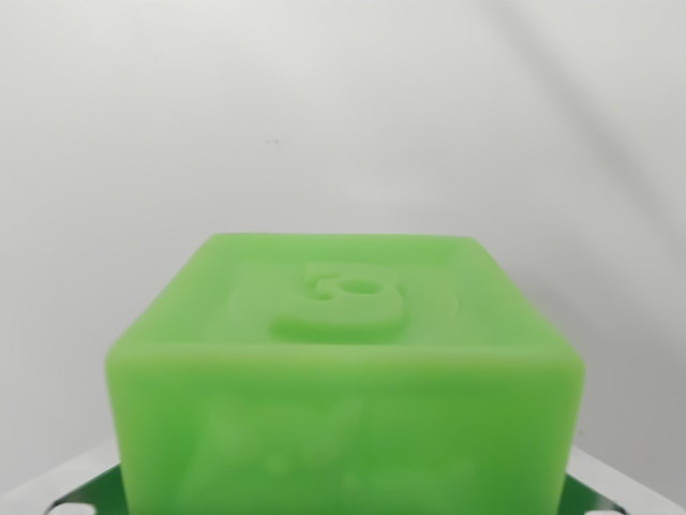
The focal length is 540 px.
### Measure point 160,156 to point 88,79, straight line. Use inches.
1.1 in or so.

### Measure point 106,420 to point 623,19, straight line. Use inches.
8.2 in or so.

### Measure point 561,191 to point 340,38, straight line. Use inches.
3.2 in or so.

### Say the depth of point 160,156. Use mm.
The camera is 164 mm from point 160,156.

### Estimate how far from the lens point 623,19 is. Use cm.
It's about 15.5 cm away.

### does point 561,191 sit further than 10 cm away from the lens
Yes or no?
yes

